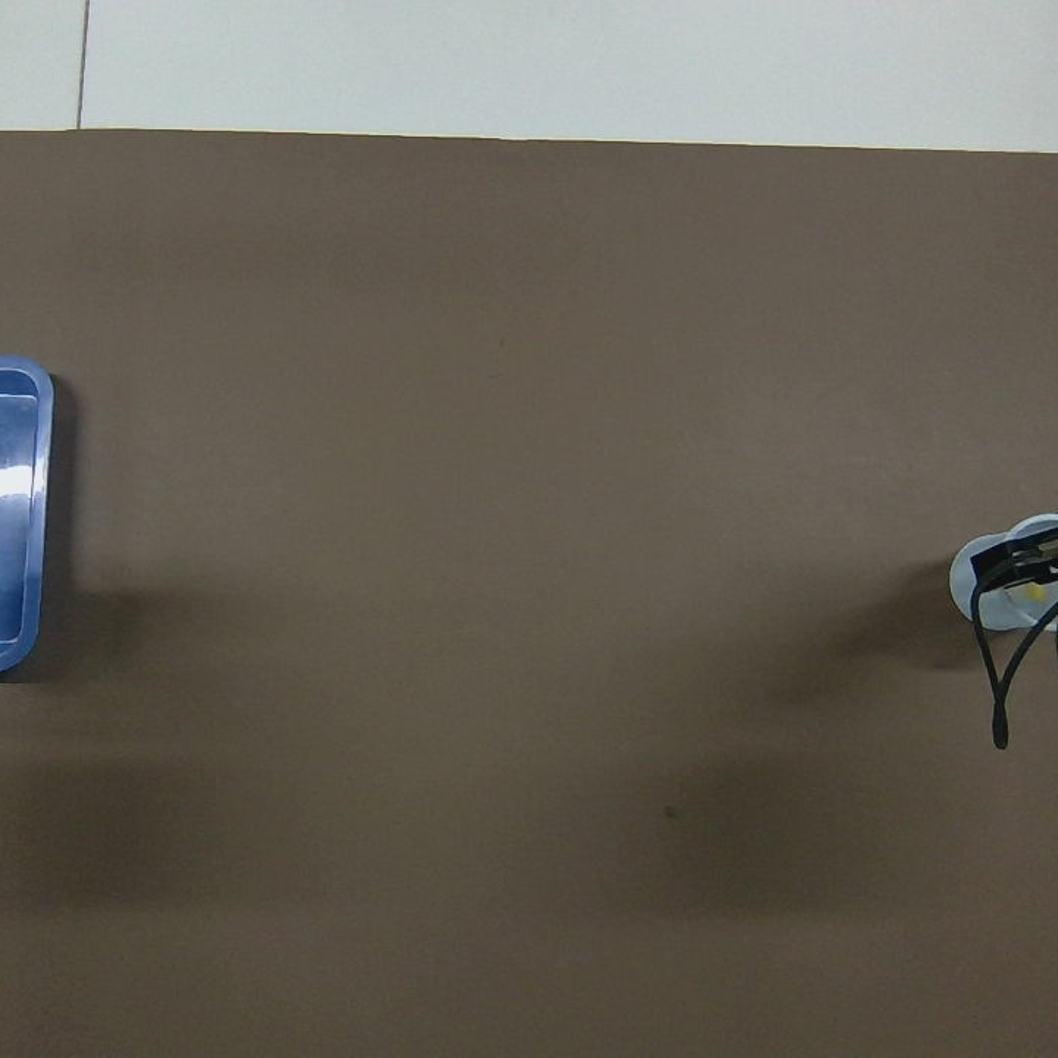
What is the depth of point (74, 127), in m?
0.927
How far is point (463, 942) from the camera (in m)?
0.830
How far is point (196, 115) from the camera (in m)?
0.928
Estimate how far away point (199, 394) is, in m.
0.894
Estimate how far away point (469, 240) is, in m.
0.925
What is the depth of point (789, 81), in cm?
94.7
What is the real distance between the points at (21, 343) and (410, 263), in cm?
35.4
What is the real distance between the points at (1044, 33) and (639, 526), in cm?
62.0
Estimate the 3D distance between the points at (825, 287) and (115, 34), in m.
0.701
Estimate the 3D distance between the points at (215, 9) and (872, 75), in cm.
62.3
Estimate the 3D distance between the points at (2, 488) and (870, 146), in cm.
84.3
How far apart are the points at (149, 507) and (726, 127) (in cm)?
63.1
